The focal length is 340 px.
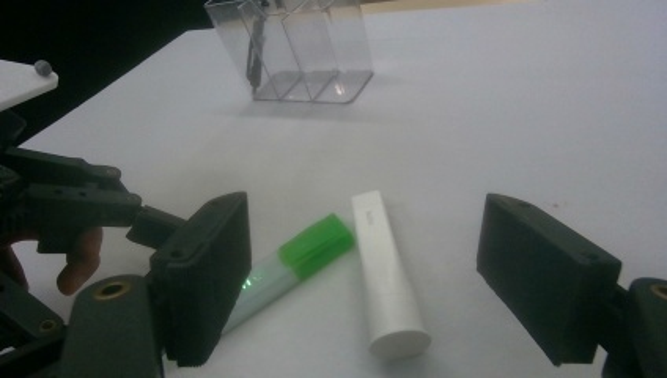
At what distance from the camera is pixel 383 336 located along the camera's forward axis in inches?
5.49

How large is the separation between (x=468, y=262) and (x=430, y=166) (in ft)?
0.255

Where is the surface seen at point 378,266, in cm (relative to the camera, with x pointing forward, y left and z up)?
(16.4, -2.2, -3.7)

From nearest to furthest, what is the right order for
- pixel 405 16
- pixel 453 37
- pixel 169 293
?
1. pixel 169 293
2. pixel 453 37
3. pixel 405 16

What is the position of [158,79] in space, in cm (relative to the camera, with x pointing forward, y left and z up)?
(50.6, 26.0, 16.3)

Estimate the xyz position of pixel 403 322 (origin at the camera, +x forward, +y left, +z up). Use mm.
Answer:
(140, -29, -55)

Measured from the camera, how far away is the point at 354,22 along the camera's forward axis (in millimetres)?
297

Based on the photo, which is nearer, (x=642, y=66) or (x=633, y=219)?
(x=633, y=219)

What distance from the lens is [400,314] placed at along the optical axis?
14.3cm

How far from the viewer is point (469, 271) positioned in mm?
174

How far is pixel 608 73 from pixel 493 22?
5.42 inches

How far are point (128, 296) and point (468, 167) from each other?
0.208 m

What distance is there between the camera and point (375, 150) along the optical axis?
0.858 feet

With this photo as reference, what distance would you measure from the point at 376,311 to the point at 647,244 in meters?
0.132

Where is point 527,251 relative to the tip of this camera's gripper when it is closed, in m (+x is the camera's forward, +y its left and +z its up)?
(-0.034, -0.036, -0.008)

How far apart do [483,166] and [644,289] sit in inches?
6.62

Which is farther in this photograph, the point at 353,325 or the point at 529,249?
the point at 353,325

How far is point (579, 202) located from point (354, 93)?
0.657 ft

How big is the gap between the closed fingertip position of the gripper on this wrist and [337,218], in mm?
94

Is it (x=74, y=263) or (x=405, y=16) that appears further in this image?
(x=405, y=16)

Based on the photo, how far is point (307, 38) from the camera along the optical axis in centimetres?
28.2

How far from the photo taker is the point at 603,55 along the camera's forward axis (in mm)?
265

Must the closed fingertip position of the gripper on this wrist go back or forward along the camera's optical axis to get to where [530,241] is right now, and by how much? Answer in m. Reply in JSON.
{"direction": "back", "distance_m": 0.035}

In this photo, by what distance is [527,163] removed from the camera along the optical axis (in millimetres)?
212

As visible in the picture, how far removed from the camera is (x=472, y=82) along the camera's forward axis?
288 mm

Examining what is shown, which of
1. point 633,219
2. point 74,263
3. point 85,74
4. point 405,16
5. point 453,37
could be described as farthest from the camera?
point 85,74

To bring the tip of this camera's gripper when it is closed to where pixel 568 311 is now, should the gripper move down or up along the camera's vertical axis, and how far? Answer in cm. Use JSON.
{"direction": "down", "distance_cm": 1.8}
